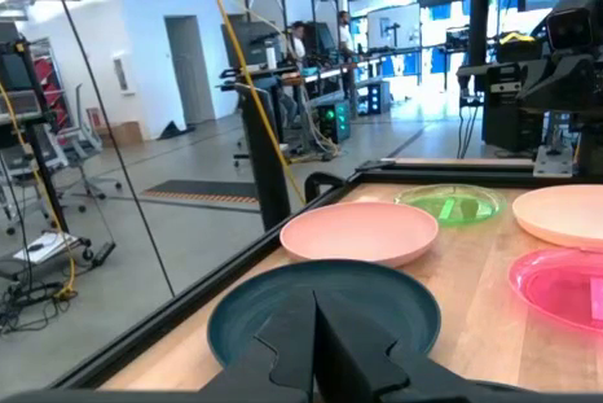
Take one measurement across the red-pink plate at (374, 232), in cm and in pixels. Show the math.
Actual span ≈ 19.2 cm
Edge pixels: (284, 227), (435, 237)
Apparent span = √((435 − 284)² + (237 − 227)²) = 151 px
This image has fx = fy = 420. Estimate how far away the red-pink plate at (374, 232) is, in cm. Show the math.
Depth = focal length × actual span ÷ apparent span = 420 × 19.2 ÷ 151 = 53.4 cm
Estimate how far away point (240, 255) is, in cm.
52.2
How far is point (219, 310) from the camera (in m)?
0.38
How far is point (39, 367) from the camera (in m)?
1.82
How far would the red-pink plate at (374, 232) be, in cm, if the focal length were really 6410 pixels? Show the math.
Depth = focal length × actual span ÷ apparent span = 6410 × 19.2 ÷ 151 = 815.0 cm
